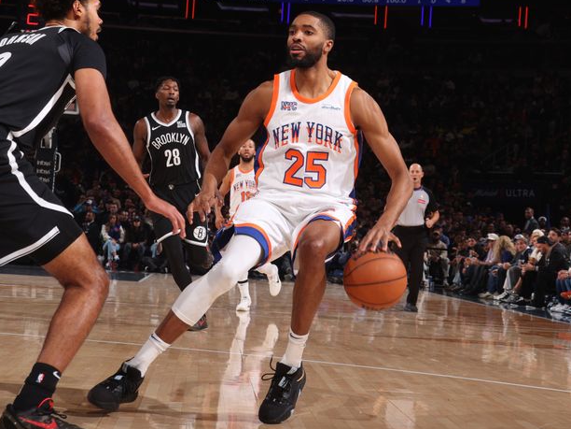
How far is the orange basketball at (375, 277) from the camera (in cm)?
365.4
